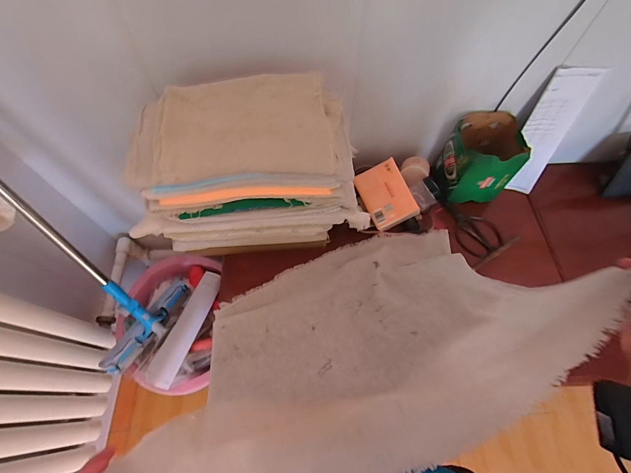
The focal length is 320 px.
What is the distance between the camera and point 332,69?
2.076 ft

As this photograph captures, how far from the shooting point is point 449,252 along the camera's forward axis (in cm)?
75.7

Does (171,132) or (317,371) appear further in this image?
(317,371)

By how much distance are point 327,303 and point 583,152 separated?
2.651 ft

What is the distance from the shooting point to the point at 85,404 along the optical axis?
0.858m

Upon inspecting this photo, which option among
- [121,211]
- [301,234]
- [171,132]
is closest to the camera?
[171,132]

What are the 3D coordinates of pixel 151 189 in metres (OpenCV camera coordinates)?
(-0.269, -0.078, 0.530)

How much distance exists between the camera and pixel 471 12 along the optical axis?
0.606 meters

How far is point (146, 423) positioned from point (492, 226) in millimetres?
1390

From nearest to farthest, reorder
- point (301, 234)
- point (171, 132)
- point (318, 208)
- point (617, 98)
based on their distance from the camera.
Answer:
point (171, 132) → point (318, 208) → point (301, 234) → point (617, 98)

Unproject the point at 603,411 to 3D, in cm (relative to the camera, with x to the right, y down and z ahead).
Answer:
(30.4, 18.5, 34.0)

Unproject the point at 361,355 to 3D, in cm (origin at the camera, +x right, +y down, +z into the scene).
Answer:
(9.3, 24.3, 65.9)

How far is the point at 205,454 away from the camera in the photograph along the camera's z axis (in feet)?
1.932

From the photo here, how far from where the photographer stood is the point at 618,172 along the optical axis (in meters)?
0.800

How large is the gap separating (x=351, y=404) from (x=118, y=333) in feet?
2.413

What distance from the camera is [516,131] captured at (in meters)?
0.720

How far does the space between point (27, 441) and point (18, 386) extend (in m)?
0.134

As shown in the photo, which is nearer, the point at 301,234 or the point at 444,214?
the point at 301,234

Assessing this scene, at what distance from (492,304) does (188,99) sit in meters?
0.667

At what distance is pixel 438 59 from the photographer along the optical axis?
2.242 feet

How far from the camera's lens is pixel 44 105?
64.7cm

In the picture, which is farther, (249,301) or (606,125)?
(606,125)

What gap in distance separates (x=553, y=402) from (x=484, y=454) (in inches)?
13.08
